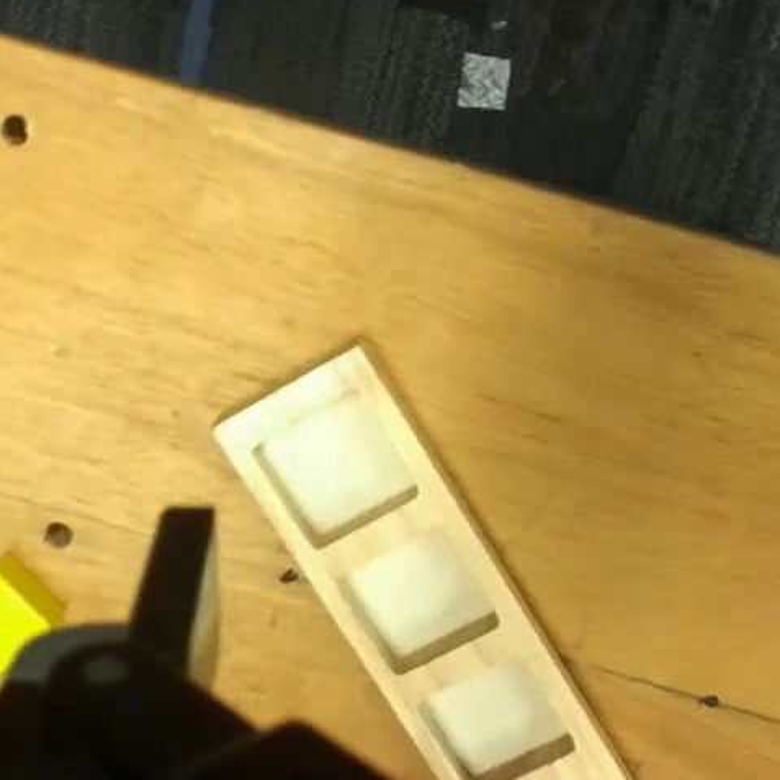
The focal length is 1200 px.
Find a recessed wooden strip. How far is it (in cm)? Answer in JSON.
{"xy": [372, 542], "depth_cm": 37.8}
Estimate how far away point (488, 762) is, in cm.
39.5
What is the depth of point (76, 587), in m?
0.400
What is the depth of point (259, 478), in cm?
37.1
